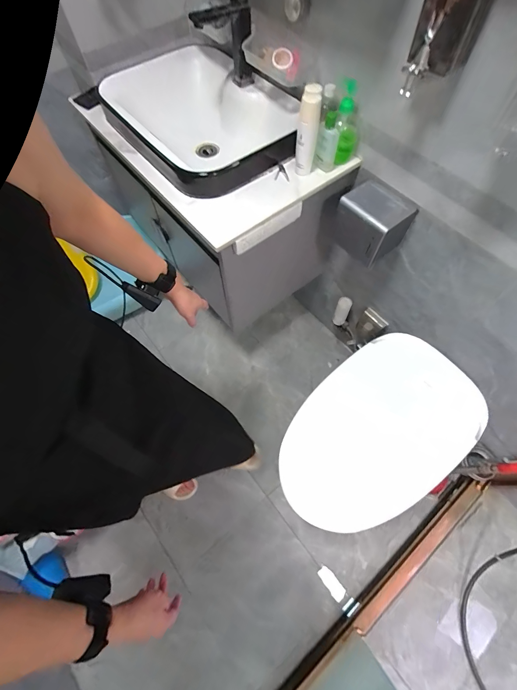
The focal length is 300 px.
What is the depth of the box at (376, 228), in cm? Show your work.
Edges: (391, 189), (349, 254)
True size ≈ 20.7 cm
Apparent size = √((391 - 349)² + (254 - 189)²) = 77 px
Distance from the camera = focal length · true size / apparent size = 300 · 20.7 / 77 = 80.6 cm
